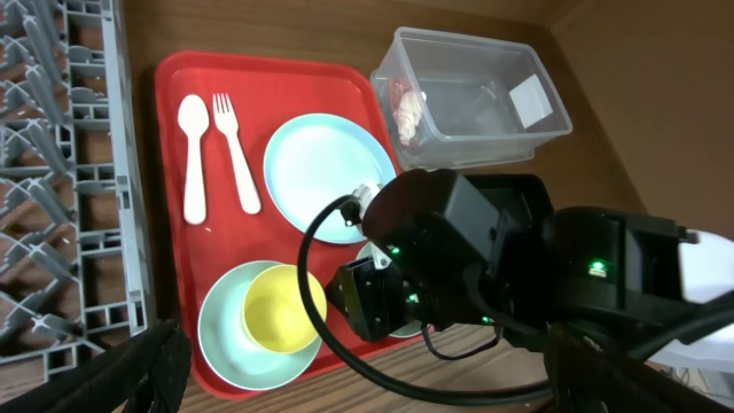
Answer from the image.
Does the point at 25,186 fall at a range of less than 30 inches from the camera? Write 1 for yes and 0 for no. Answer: 1
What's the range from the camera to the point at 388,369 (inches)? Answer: I'd say 17.3 inches.
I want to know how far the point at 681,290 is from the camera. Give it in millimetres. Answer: Around 181 millimetres.
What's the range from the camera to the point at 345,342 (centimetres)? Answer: Maybe 42.5 centimetres.
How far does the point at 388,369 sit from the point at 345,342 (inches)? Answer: It comes to 2.5 inches.
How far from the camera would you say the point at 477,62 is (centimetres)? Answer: That's 66.1 centimetres.
